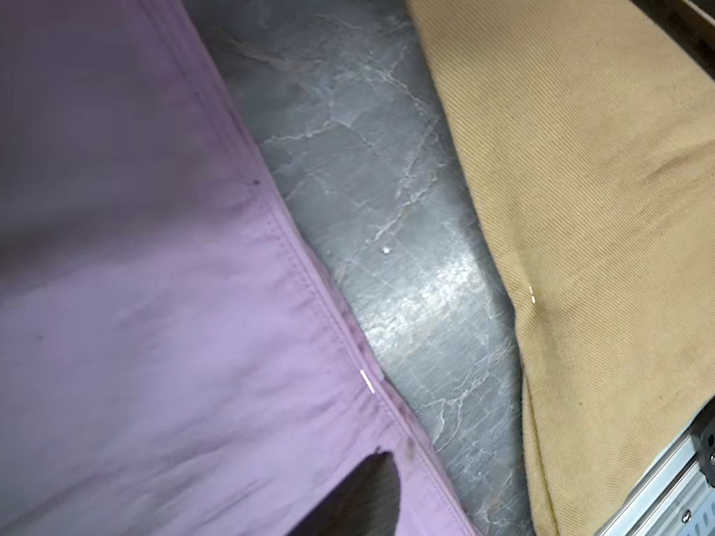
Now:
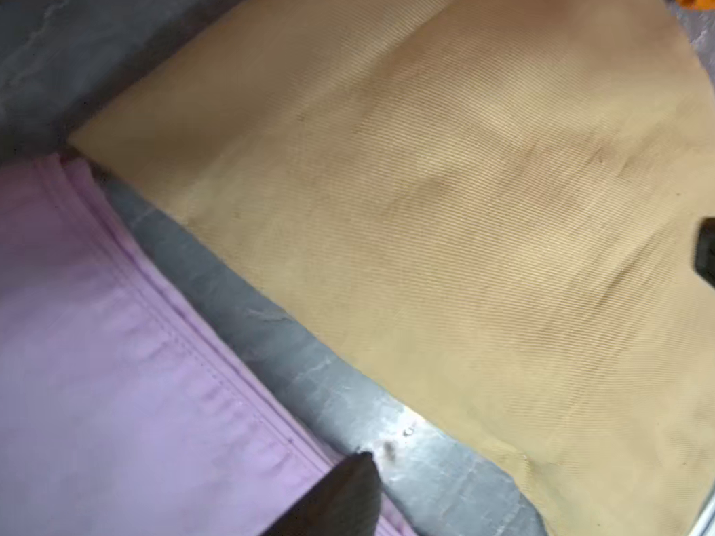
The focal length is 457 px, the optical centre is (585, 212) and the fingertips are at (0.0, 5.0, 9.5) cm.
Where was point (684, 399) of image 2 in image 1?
[682, 327]
